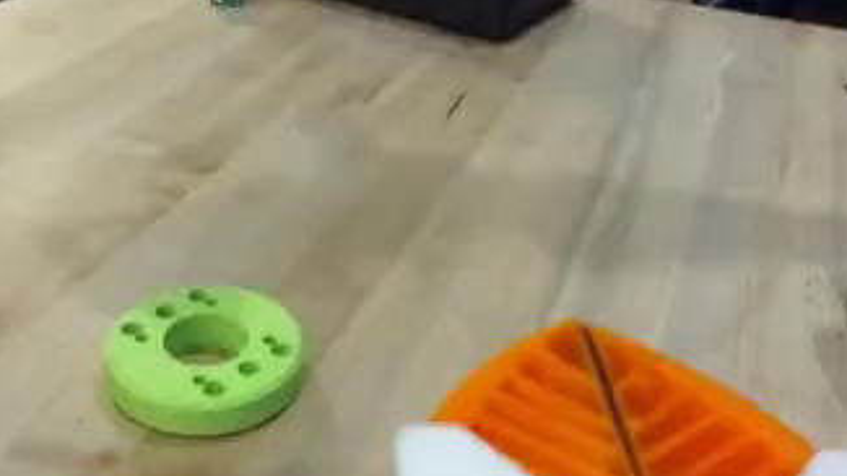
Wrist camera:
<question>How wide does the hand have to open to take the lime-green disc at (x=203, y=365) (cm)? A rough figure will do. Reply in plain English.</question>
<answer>8 centimetres</answer>
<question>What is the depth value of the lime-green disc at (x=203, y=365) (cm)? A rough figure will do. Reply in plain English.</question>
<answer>The lime-green disc at (x=203, y=365) sits about 43 centimetres away.</answer>
